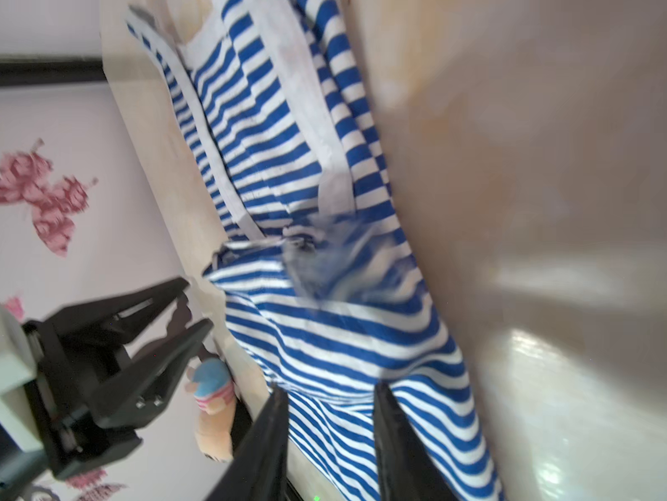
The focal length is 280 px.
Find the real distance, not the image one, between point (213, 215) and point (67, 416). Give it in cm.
18.2 cm
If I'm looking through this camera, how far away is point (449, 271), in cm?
9.8 cm
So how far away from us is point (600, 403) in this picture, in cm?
7.6 cm
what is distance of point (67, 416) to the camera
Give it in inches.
7.2 in
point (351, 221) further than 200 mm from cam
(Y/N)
N
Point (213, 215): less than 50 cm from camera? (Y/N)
Y
